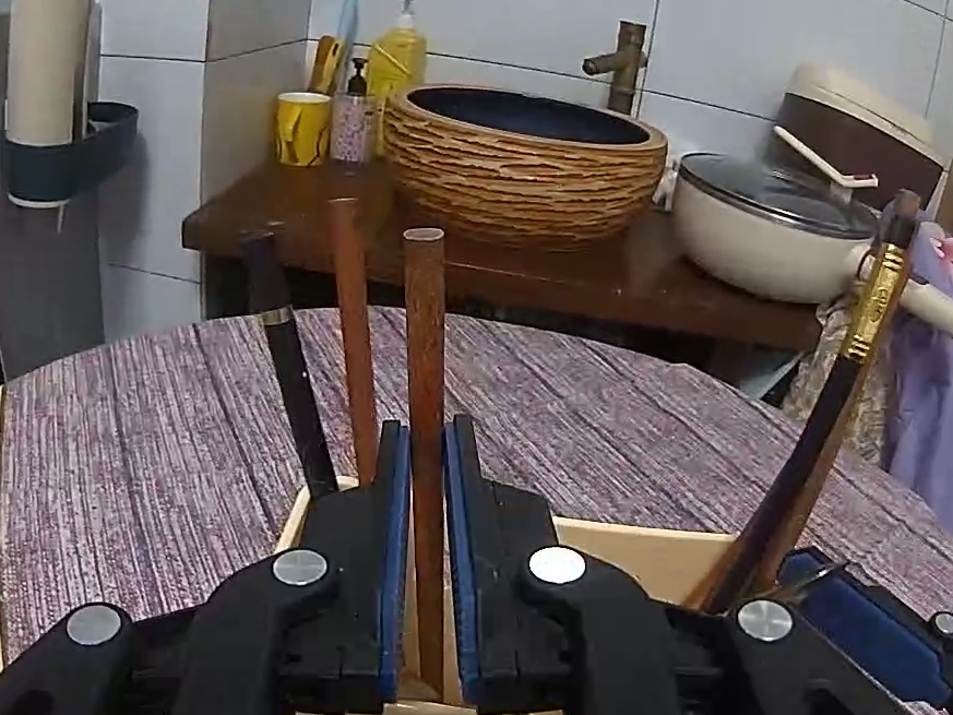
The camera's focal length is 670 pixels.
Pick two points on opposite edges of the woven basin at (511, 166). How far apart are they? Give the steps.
Real size ≈ 33.7 cm
Edges: (385, 142), (651, 194)
Apparent size = √((651 − 385)² + (194 − 142)²) = 271 px
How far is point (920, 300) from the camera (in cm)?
60.0
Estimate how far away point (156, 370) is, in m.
0.471
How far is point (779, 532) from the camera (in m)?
0.158
